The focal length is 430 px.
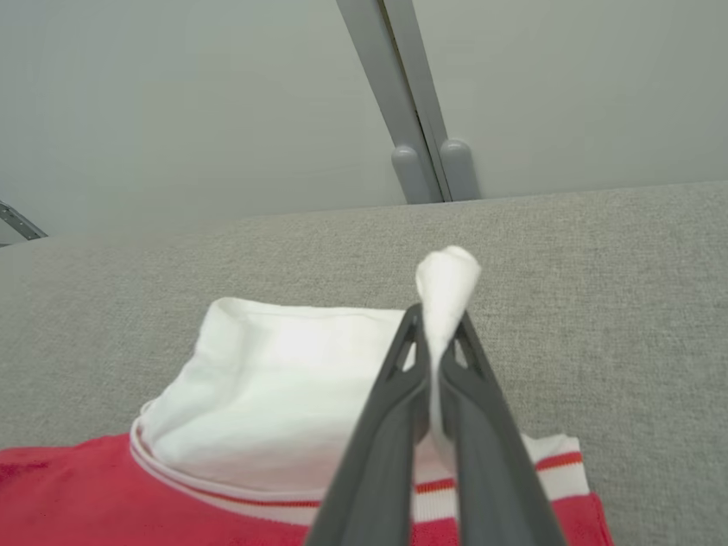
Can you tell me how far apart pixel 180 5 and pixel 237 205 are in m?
0.314

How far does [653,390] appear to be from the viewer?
0.150 m

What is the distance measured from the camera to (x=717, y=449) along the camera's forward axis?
12.9 centimetres

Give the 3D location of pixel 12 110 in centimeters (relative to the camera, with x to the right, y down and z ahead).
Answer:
(-57.0, -26.5, 74.0)

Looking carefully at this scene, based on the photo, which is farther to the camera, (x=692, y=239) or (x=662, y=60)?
(x=662, y=60)

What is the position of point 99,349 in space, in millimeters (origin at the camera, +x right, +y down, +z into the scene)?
(-163, 47, 279)

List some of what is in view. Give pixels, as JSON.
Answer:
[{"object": "white sleeve", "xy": [271, 393]}]

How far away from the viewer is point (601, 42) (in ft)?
1.272

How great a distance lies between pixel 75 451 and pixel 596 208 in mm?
289

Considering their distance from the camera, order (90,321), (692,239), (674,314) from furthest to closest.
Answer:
(90,321) → (692,239) → (674,314)

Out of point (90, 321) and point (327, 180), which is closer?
point (90, 321)

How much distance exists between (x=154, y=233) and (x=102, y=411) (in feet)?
0.539

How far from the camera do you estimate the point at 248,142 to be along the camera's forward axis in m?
0.634

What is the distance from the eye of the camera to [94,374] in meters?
0.263

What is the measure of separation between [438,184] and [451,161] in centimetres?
5.4

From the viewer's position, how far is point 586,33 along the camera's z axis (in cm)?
38.7

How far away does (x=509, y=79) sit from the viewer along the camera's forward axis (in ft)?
1.467

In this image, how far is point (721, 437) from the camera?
0.131m
